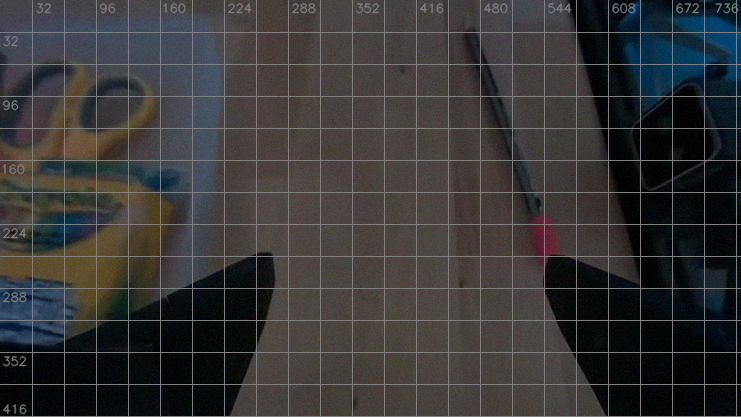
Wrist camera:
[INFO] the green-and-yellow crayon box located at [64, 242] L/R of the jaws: left
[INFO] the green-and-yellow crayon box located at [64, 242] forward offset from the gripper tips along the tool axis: 3.9 cm
